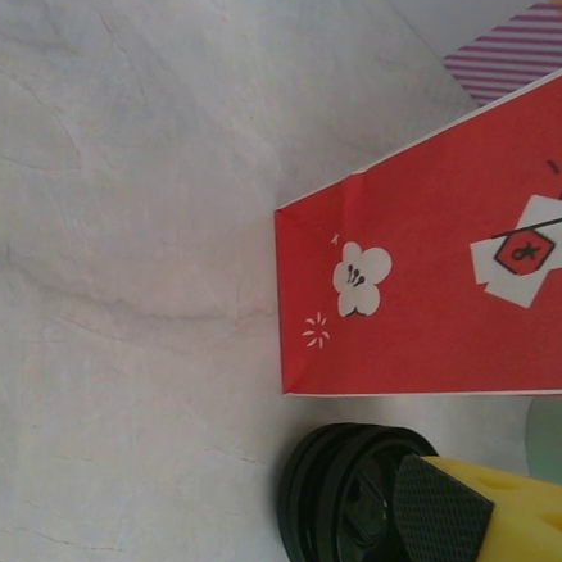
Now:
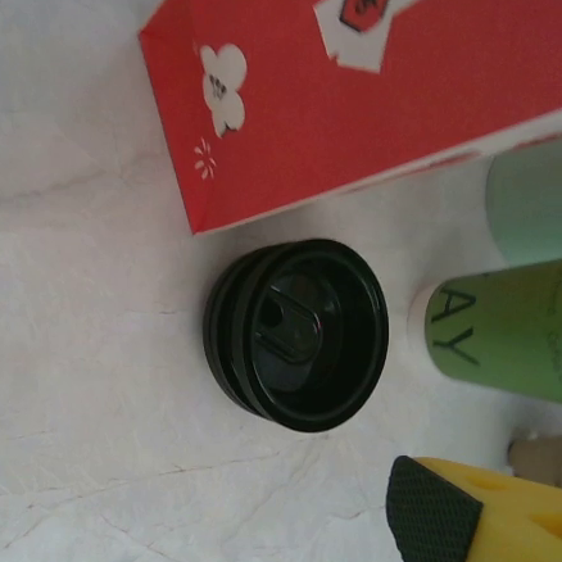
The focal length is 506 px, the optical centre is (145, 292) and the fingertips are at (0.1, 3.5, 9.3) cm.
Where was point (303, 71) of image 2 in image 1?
[449, 287]
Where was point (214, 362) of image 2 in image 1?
[288, 524]
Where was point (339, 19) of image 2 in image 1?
[494, 258]
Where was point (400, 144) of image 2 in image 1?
[542, 372]
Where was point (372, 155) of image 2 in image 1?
[510, 374]
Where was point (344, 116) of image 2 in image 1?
[485, 333]
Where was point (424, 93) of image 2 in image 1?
out of view
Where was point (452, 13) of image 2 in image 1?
out of view
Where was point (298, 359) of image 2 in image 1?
[365, 543]
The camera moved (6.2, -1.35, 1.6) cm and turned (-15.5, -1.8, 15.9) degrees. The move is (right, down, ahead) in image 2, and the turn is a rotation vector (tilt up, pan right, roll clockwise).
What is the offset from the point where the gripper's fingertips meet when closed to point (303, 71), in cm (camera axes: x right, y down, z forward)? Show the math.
Same point in image 1: (449, 287)
Lens distortion: small
With the camera's turn undone = (449, 287) rotated by (15.5, 1.8, -15.9) degrees = (458, 52)
Parallax in x = 458 - 303 = 155 px
Pixels from centre = 458 - 145 = 313 px
Depth = (focal length * move right - pixels from centre * move ahead) / parallax = (506 * 6.2 - 313 * 1.6) / 155 = (3137.2 - 500.8) / 155 = 2636.4 / 155 = 17.0 cm
Right of the camera = (x - centre x) * depth / focal length = (303 - 145) * 17.0 / 506 = 5.3 cm
Down from the camera = (y - centre y) * depth / focal length = (71 - 292) * 17.0 / 506 = -7.4 cm
From the fingertips = (right, down, depth) - fingertips = (5.3, -7.4, 17.0) - (0.1, 3.5, 9.3) = (5.2, -10.9, 7.7) cm
Between the fingers? no
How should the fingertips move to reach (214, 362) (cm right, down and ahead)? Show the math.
Same point in image 1: (288, 524)
Lens distortion: small
With the camera's turn undone = (288, 524) rotated by (15.5, 1.8, -15.9) degrees = (331, 331)
Parallax in x = 331 - 214 = 117 px
Pixels from centre = 331 - 145 = 186 px
Depth = (focal length * move right - pixels from centre * move ahead) / parallax = (506 * 6.2 - 186 * 1.6) / 117 = (3137.2 - 297.6) / 117 = 2839.6 / 117 = 24.3 cm
Right of the camera = (x - centre x) * depth / focal length = (214 - 145) * 24.3 / 506 = 3.3 cm
Down from the camera = (y - centre y) * depth / focal length = (362 - 292) * 24.3 / 506 = 3.4 cm
From the fingertips = (right, down, depth) - fingertips = (3.3, 3.4, 24.3) - (0.1, 3.5, 9.3) = (3.2, -0.1, 15.0) cm
Between the fingers? no
